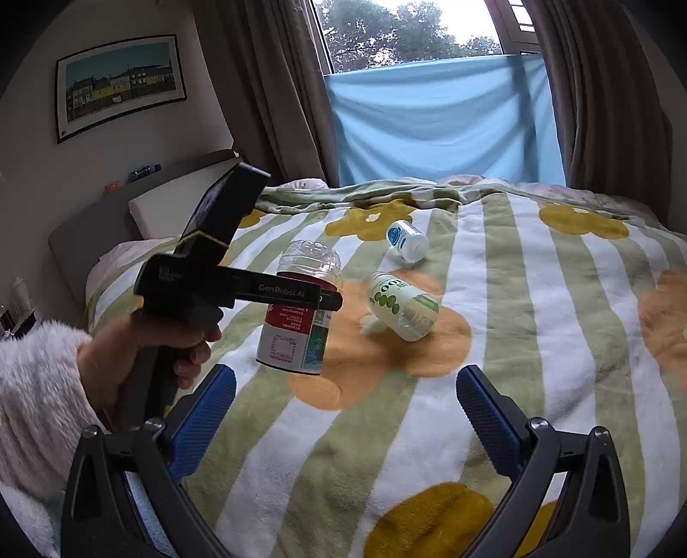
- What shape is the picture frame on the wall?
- Rectangular
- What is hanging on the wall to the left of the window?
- A framed picture hangs on the wall to the left of the window.
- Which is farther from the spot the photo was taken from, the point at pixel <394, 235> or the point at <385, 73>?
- The point at <385, 73>.
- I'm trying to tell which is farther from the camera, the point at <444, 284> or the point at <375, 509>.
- The point at <444, 284>.
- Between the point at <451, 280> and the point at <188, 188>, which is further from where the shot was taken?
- The point at <188, 188>.
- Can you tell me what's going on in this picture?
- A hand in a fluffy sleeve holds a black gripper device near a few containers lying on a bed with a striped, flowery blanket, in a room with a curtained window.
